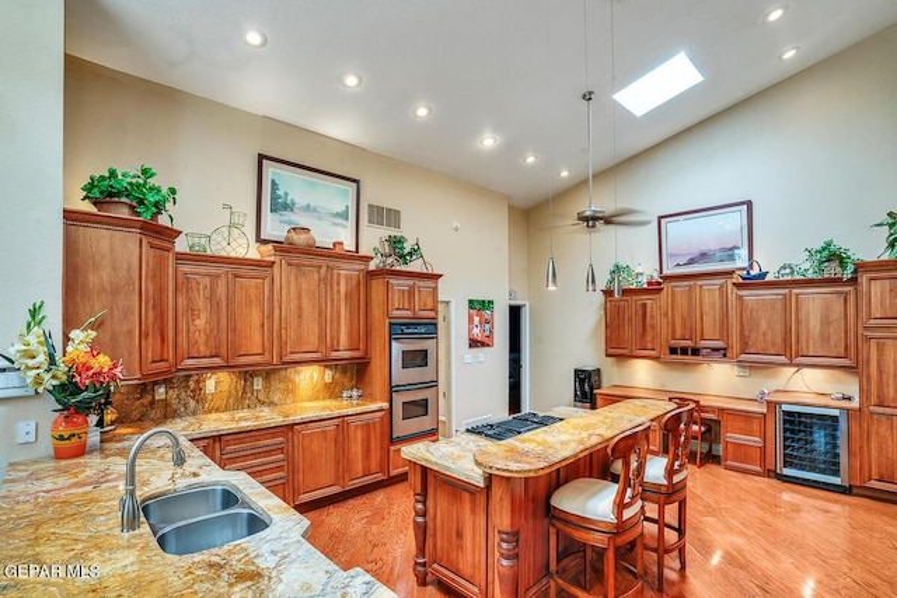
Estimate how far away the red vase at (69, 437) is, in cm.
231.6
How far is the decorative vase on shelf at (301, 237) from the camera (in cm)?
397.5
